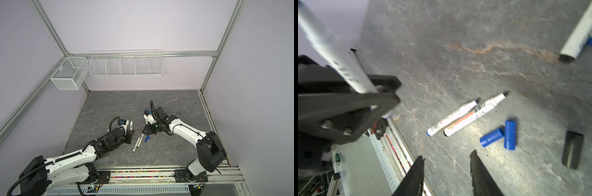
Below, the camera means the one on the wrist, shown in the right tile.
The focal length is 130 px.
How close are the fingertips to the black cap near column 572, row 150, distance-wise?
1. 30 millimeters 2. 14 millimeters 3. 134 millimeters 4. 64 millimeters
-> 3. 134 millimeters
